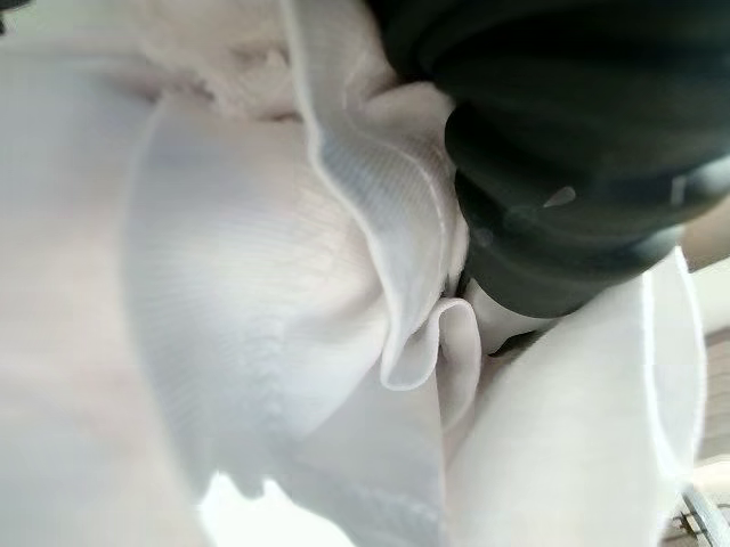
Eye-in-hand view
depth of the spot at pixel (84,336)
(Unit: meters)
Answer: 0.091 m
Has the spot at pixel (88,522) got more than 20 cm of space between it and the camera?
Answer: No
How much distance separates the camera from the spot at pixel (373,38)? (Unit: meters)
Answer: 0.062 m
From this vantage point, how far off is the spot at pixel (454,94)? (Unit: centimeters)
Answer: 6.1 cm
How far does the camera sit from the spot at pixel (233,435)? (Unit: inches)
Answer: 3.7 in
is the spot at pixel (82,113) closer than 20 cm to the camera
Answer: Yes
